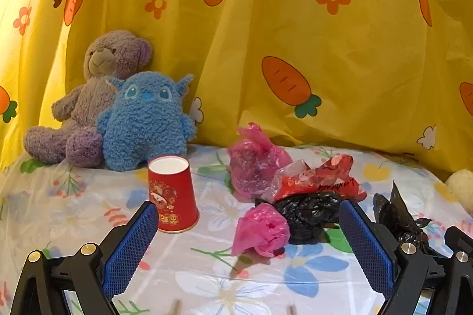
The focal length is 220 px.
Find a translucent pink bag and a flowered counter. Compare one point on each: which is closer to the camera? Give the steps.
Translucent pink bag: at (255, 160), depth ~ 33.3 cm
Flowered counter: at (222, 296), depth ~ 18.2 cm
Depths: 18.2 < 33.3
Closer: flowered counter
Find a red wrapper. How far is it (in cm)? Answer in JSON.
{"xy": [320, 182], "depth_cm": 26.2}
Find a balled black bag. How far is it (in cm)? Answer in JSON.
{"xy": [307, 214], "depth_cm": 24.3}
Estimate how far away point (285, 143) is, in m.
0.517
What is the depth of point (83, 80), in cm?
50.5
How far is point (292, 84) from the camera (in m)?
0.487
